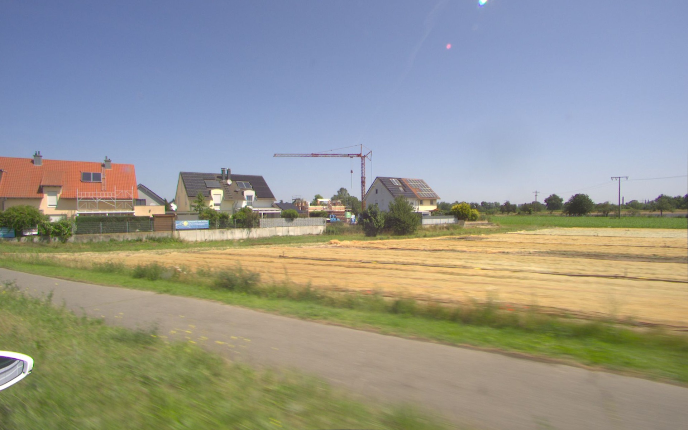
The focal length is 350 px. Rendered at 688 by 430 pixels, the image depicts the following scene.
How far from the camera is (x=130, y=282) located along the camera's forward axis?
35.9 ft

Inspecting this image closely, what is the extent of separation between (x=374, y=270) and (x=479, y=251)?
1567cm

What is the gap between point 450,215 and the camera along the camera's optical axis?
76.7 meters

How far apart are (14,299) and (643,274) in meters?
22.0

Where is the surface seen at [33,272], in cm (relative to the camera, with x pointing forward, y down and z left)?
(1380, 193, 1221)

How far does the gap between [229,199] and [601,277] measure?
5315cm

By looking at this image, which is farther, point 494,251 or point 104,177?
point 104,177

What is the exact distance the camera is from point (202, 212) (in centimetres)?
4891

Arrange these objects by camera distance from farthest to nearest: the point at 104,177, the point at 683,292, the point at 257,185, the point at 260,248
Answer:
1. the point at 257,185
2. the point at 104,177
3. the point at 260,248
4. the point at 683,292

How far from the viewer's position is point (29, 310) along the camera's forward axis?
633 cm

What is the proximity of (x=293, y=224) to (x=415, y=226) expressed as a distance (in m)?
20.7

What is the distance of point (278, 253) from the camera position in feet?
90.1

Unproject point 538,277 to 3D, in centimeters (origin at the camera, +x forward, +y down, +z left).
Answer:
(1398, 214, -770)

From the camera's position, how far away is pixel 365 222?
52504mm

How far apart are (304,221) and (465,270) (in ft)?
130

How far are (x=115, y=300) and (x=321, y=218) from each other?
47146 millimetres

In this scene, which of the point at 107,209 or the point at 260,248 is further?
the point at 107,209

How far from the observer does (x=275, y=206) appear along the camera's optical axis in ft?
208

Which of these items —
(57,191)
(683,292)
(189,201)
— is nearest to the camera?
(683,292)

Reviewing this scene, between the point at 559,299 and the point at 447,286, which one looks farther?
the point at 447,286

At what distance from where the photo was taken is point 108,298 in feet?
29.6

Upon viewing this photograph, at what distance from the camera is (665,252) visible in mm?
26949

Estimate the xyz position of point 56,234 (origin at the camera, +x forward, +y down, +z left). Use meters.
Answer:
(37.40, 1.36, 30.58)
